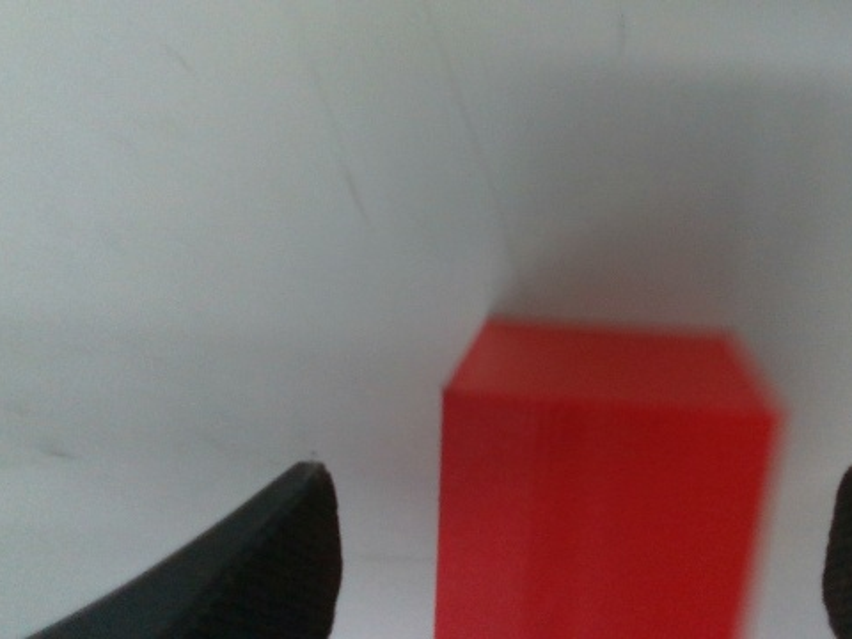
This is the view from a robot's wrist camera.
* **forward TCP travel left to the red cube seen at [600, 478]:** 1.5 centimetres
